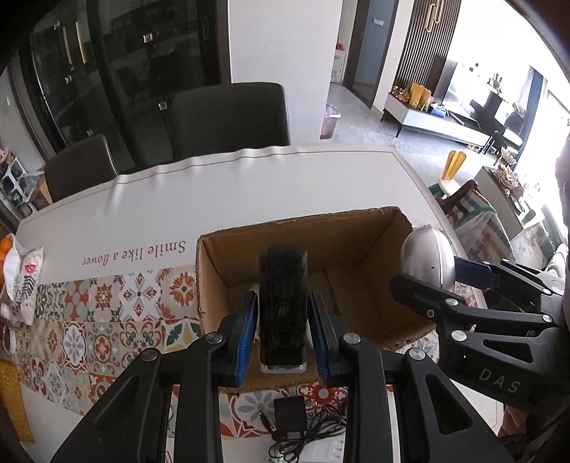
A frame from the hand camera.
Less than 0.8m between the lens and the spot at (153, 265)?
yes
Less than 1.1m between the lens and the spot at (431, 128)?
no
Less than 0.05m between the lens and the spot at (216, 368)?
no
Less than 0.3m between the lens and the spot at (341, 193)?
no
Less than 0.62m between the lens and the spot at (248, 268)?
yes
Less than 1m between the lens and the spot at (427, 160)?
no
